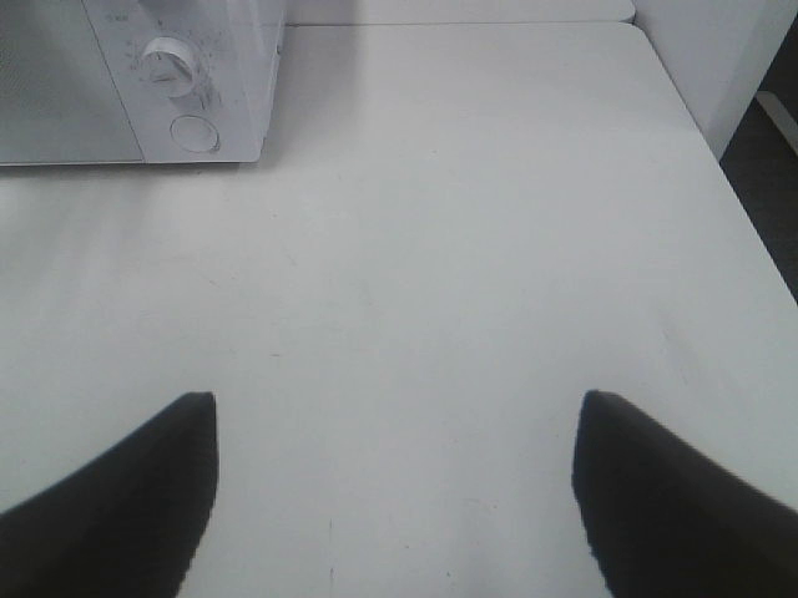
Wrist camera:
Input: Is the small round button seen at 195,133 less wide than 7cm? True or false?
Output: True.
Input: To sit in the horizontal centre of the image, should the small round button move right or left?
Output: Right.
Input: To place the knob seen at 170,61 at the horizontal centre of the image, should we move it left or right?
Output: Right.
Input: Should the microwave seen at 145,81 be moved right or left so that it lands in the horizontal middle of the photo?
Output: Right.
